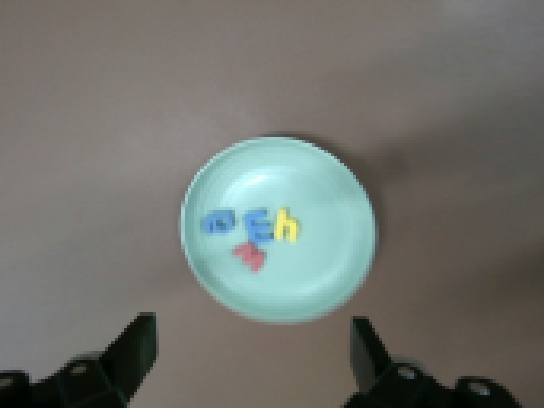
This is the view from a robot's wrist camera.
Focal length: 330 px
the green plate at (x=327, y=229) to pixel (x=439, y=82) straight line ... 17.7 centimeters
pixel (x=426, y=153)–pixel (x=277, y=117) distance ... 15.2 centimeters
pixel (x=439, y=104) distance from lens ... 31.1 centimeters
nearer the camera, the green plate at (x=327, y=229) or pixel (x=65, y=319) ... The green plate at (x=327, y=229)
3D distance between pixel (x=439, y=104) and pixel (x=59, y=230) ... 44.8 centimeters
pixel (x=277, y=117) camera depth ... 33.2 centimeters
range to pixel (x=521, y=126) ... 30.8 centimeters
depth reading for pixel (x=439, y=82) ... 30.6 centimeters
